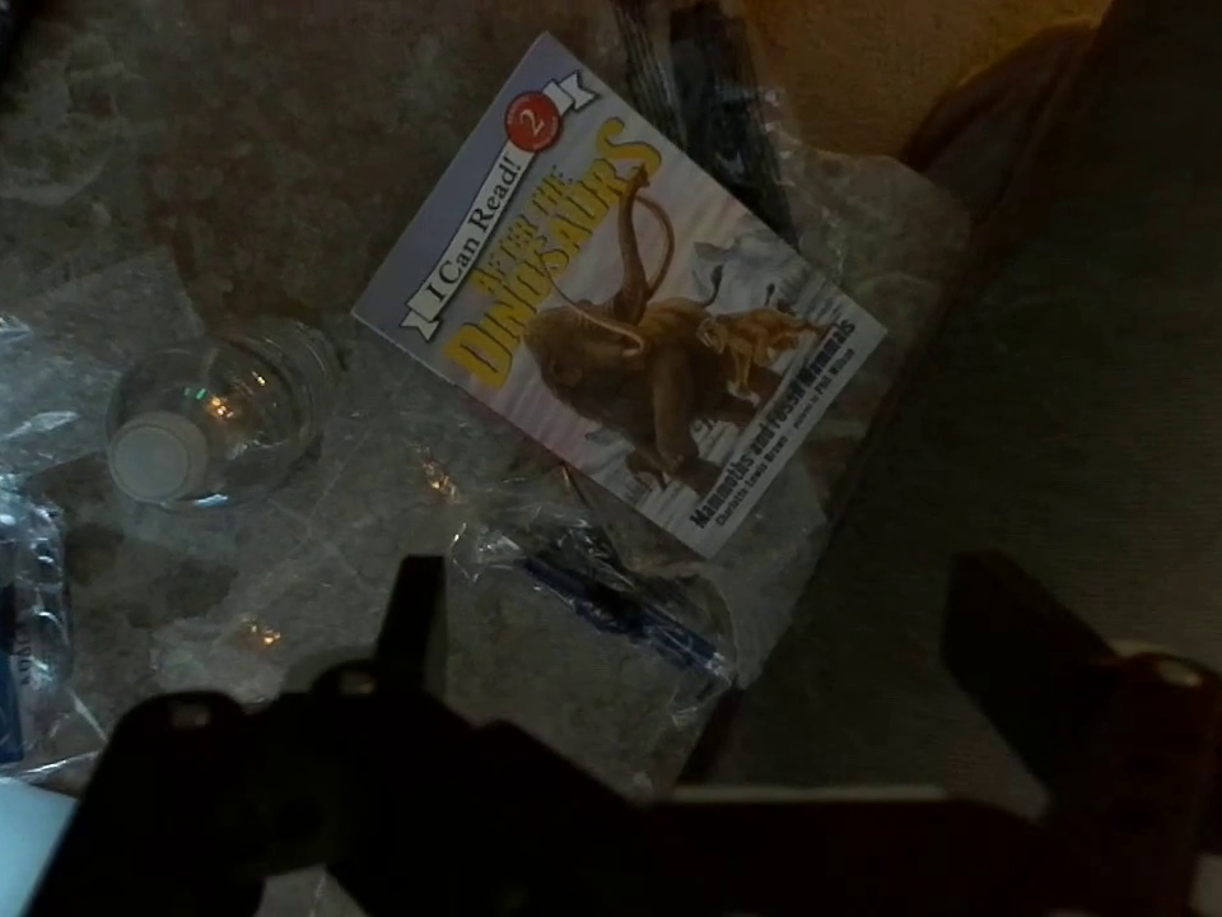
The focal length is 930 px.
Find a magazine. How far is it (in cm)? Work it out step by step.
Location: (591, 291)
Edge pixels: (447, 172), (808, 430)
Size in pixels = √((808 − 447)² + (430 − 172)²) = 444 px
Physical size ≈ 22.6 cm
Depth = focal length × physical size ÷ size in pixels = 930 × 22.6 ÷ 444 = 47.3 cm
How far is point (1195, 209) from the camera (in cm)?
37.5
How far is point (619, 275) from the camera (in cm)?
45.1
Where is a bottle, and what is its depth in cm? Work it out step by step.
Location: (223, 399)
Edge pixels: (200, 339), (248, 494)
Size in pixels = √((248 − 200)² + (494 − 339)²) = 162 px
Physical size ≈ 6.1 cm
Depth = focal length × physical size ÷ size in pixels = 930 × 6.1 ÷ 162 = 35.0 cm
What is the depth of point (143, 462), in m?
0.293
